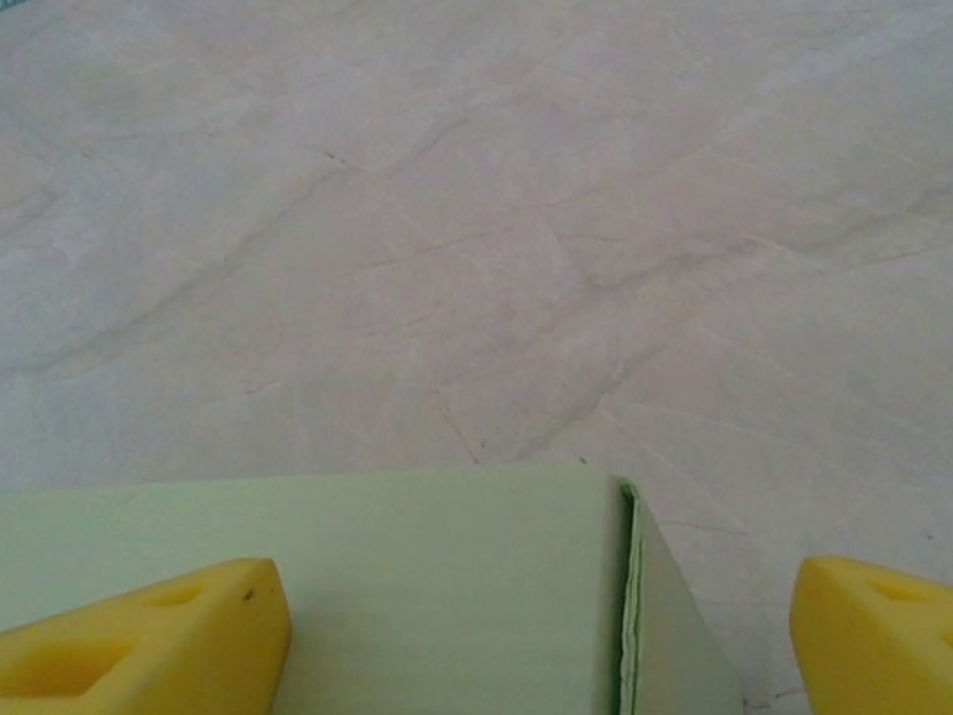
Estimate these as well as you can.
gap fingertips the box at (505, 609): 0.010 m.
